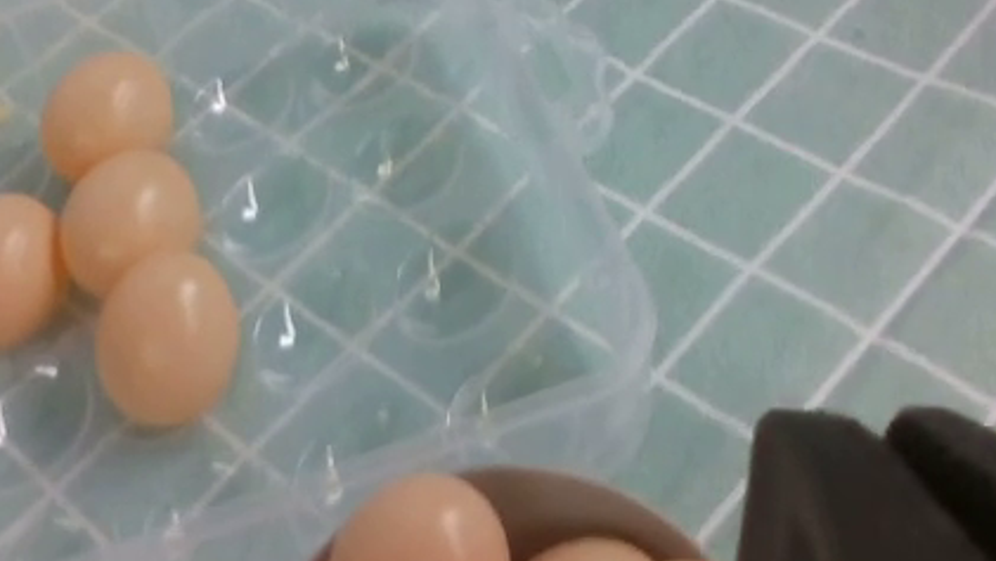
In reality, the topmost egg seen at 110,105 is 2in wide.
